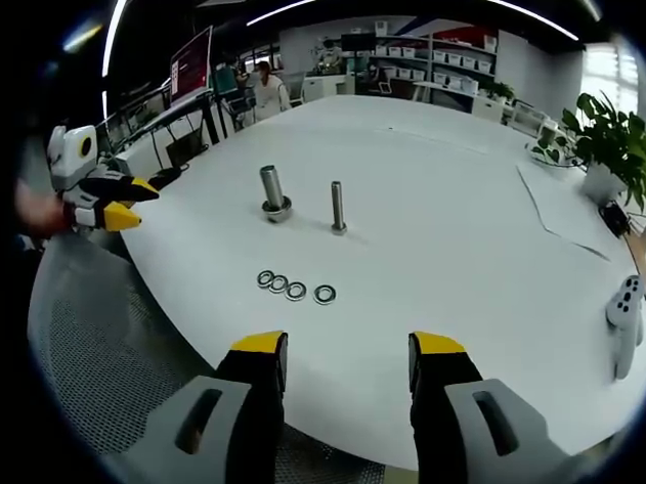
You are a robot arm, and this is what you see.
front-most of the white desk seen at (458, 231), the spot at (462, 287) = The spot at (462, 287).
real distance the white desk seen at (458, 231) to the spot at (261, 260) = 226 mm.
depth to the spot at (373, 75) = 3485 mm.
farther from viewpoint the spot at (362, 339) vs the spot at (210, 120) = The spot at (210, 120).
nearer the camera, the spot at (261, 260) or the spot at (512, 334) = The spot at (512, 334).
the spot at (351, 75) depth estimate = 2971 mm.
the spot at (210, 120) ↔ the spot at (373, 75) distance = 4354 mm.
